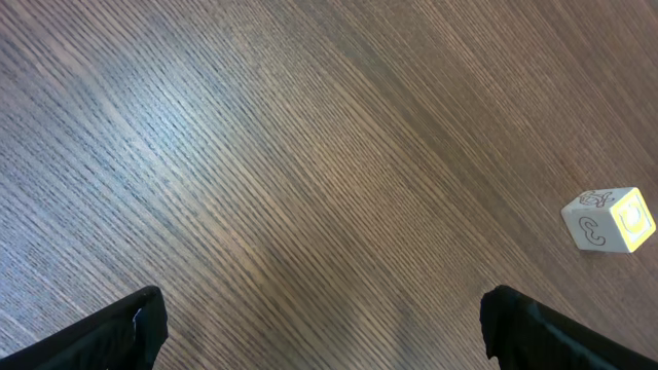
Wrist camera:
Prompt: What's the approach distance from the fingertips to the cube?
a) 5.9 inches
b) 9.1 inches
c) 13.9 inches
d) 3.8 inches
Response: d

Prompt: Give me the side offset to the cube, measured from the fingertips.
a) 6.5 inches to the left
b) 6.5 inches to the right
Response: b

